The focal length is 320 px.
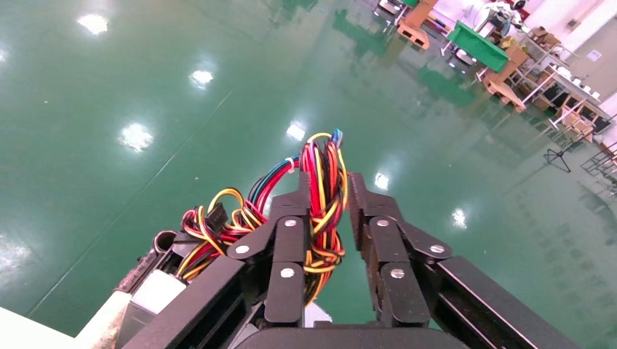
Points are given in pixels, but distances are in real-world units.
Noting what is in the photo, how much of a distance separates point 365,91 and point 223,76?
1.46m

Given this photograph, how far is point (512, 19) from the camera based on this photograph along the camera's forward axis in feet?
17.91

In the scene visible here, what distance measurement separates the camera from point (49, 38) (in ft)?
5.56

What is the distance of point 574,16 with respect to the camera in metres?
5.89

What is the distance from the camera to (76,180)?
1277 mm

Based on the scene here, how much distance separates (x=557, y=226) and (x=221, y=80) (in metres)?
3.29

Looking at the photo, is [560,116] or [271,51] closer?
[271,51]

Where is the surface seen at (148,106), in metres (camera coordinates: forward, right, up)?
(1.703, -0.873, 0.388)

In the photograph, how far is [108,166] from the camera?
1382 mm

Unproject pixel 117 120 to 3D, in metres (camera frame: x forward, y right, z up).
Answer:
(1.555, -0.953, 0.287)

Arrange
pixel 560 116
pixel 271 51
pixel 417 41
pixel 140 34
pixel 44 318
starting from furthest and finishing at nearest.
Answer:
pixel 560 116, pixel 417 41, pixel 271 51, pixel 140 34, pixel 44 318

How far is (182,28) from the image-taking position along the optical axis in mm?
2345

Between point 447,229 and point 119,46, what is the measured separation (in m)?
2.44

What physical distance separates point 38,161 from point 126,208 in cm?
38.8

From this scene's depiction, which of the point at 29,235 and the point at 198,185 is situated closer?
the point at 29,235

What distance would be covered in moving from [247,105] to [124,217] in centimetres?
109.2

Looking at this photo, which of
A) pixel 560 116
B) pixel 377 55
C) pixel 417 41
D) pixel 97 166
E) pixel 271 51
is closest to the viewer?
pixel 97 166

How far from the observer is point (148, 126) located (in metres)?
1.62

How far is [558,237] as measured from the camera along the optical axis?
2877 millimetres

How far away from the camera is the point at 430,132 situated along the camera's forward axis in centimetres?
315.3

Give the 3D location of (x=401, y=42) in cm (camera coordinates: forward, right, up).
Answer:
(482.9, 139.7, 208.0)

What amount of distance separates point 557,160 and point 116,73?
525.6 centimetres

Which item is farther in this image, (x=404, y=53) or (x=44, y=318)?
(x=404, y=53)
